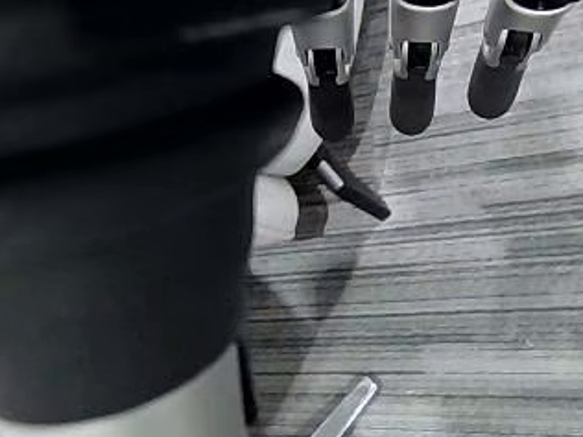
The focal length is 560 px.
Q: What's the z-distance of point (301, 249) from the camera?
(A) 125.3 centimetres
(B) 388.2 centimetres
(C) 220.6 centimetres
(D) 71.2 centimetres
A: D
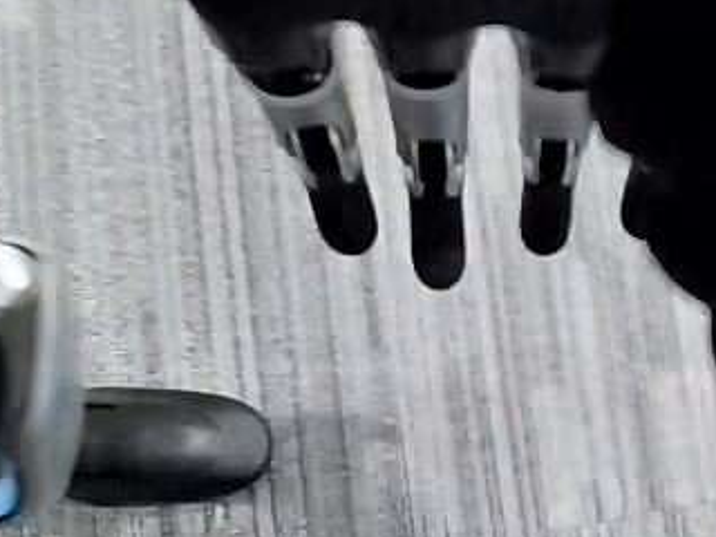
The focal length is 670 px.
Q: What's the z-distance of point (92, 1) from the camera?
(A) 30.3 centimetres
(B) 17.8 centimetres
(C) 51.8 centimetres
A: C
